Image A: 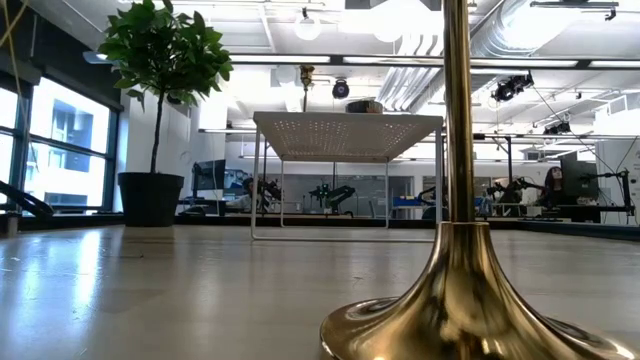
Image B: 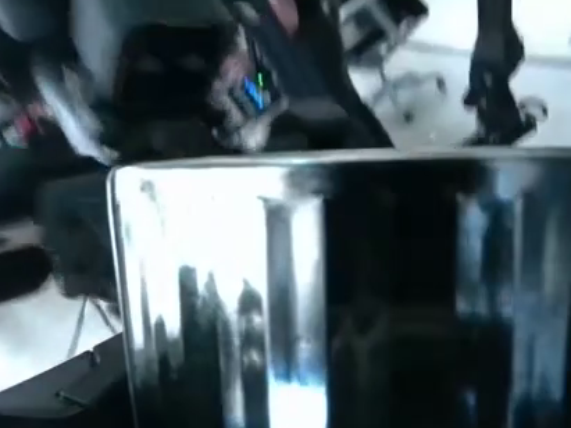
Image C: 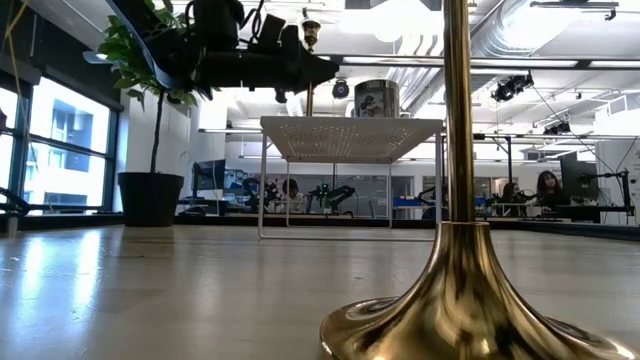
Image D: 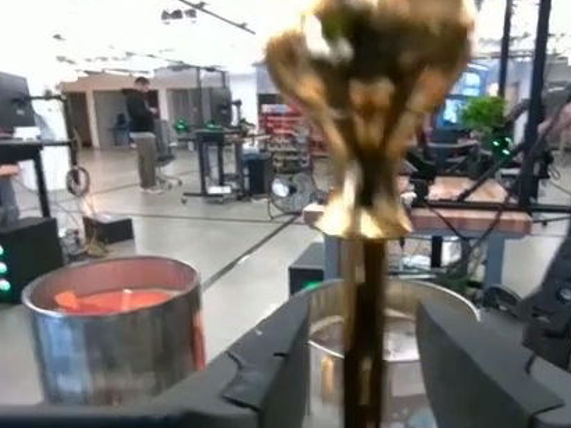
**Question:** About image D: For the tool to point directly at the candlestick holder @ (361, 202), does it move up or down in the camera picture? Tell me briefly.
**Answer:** Direction: up.

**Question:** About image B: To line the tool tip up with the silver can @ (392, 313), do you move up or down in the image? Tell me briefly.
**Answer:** Direction: up.

